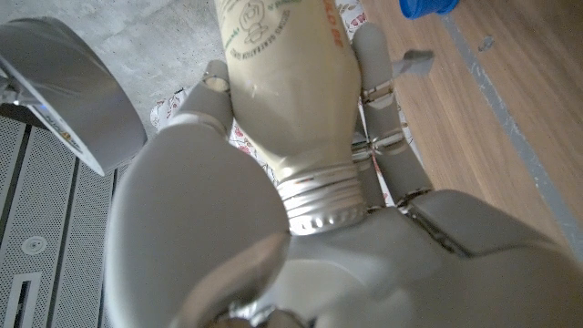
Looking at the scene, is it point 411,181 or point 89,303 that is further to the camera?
point 89,303

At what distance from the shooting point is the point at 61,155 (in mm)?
1062

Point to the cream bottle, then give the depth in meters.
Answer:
[291,82], 0.076 meters

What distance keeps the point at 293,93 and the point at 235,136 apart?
0.66 metres

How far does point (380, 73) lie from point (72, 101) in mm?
235

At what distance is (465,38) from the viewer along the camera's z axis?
0.26 m

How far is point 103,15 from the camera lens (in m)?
0.70

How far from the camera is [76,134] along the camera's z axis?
17.6cm

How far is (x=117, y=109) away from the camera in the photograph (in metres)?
0.19

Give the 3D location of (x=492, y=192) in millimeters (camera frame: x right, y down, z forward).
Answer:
(289, 31, 285)

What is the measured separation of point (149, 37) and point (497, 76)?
3.403 ft

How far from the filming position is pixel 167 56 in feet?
2.88

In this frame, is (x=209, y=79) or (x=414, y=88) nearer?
(x=209, y=79)

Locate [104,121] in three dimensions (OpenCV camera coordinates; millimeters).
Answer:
(-167, -40, 186)

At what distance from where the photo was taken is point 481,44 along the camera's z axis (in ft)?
0.79

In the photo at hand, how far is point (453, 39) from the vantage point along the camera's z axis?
284 millimetres

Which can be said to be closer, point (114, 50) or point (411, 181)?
point (411, 181)

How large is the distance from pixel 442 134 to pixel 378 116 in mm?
372
